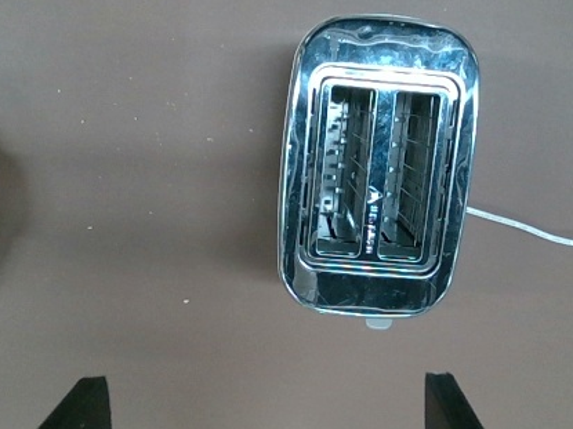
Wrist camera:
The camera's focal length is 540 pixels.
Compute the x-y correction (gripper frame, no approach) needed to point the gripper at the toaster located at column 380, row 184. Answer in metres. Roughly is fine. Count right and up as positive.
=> 0.08, 0.03
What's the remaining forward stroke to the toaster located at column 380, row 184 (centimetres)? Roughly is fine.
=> 28
